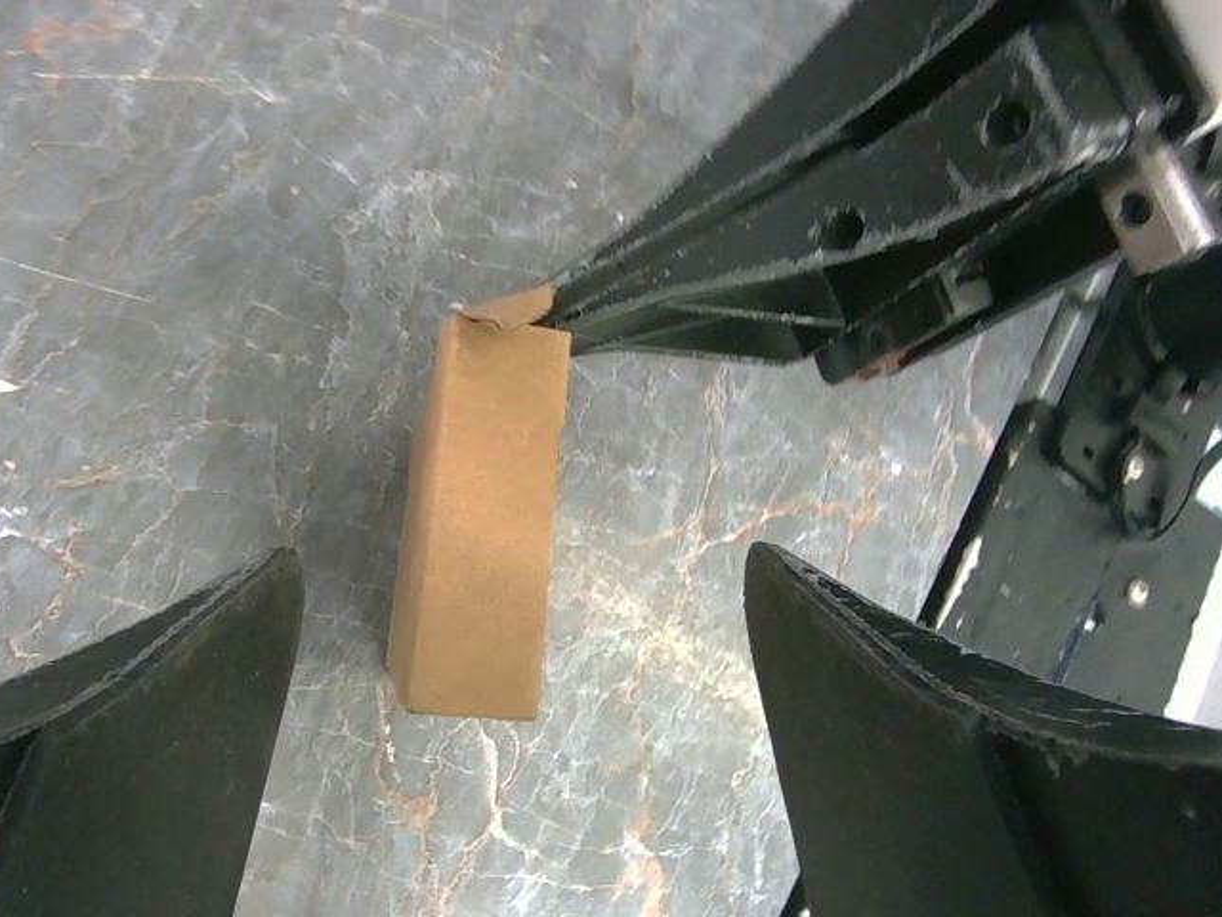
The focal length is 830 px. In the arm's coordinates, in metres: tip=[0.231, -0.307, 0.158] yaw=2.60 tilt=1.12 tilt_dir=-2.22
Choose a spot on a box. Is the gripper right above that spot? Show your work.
Box: pixel (480, 497)
Where the gripper would land: (503, 572)
Gap right in the picture ≈ -0.006 m
Gap up in the picture ≈ 0.015 m
Picture right, in the arm's axes = (cos(yaw), sin(yaw)) = (cos(2.60), sin(2.60)) = (-0.857, 0.516)
Picture up, in the arm's axes = (-sin(yaw), cos(yaw)) = (-0.516, -0.857)
Move = gap right × picture right + gap up × picture up = -0.006 × (-0.857, 0.516) + 0.015 × (-0.516, -0.857) = (-0.003, -0.016) m
Goal = tip + move = (0.231, -0.307) + (-0.003, -0.016) = (0.228, -0.323) m
Length of the move = √((-0.003)² + (-0.016)²) = 0.016 m
Lined up (within 0.02 m)? 0.016 < 0.02, so yes
